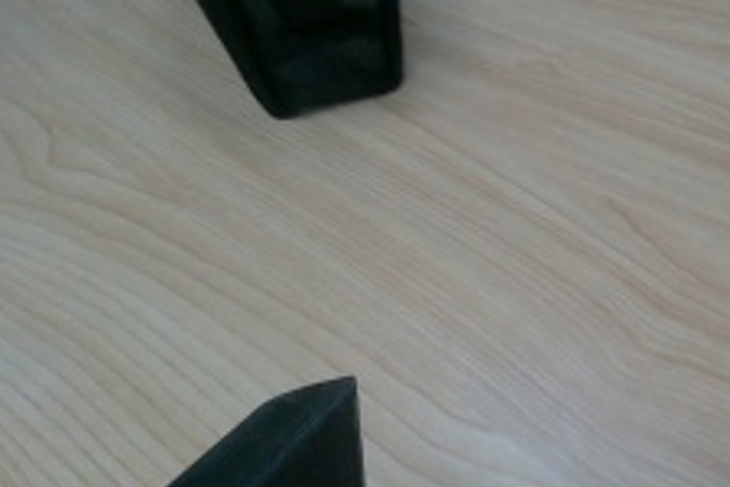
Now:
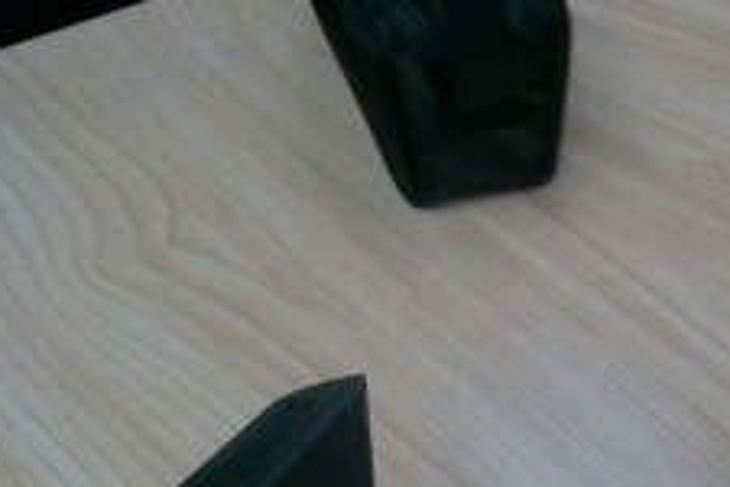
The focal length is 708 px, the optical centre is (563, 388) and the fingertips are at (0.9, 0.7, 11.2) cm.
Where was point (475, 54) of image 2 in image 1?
out of view
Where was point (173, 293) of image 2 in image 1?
[55, 203]
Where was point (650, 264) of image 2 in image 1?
[482, 144]
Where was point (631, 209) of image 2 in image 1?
[468, 103]
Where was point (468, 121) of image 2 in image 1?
[309, 29]
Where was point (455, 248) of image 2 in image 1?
[312, 146]
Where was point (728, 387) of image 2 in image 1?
[543, 228]
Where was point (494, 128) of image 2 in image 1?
[337, 39]
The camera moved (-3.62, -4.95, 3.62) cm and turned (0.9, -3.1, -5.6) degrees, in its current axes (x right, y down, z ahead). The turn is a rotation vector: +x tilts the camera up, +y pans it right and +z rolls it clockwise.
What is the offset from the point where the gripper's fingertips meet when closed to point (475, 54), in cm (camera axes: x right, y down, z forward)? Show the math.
Same point in image 1: out of view, so can't triangulate
Depth by eye ≈ 20.9 cm
Right of the camera = (x − centre x) × depth ÷ focal length = (475 − 563) × 20.9 ÷ 708 = -2.6 cm
Down from the camera = (y − centre y) × depth ÷ focal length = (54 − 388) × 20.9 ÷ 708 = -9.9 cm
Offset = (right, down, depth) − fingertips = (-2.6, -9.9, 20.9) − (0.9, 0.7, 11.2) = (-3.5, -10.6, 9.7) cm
Between the fingers? no
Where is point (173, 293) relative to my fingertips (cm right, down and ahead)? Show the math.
Same point in image 1: (55, 203)
Lens distortion: small
Without the rotation = (55, 203) rotated by (-0.9, 3.1, 5.6) degrees = (132, 176)
Shift in y = 176 − 293 = -117 px
Pixels from centre = 176 − 388 = -212 px
Depth = (focal length × move down − pixels from centre × move ahead) ÷ shift = (708 × (-4.95) − (-212) × 3.62) ÷ (-117) = (-3504.6 − (-767.44)) ÷ (-117) = -2737.16 ÷ (-117) = 23.4 cm
Right of the camera = (x − centre x) × depth ÷ focal length = (173 − 563) × 23.4 ÷ 708 = -12.9 cm
Down from the camera = (y − centre y) × depth ÷ focal length = (293 − 388) × 23.4 ÷ 708 = -3.1 cm
Offset = (right, down, depth) − fingertips = (-12.9, -3.1, 23.4) − (0.9, 0.7, 11.2) = (-13.8, -3.8, 12.2) cm
Between the fingers? no
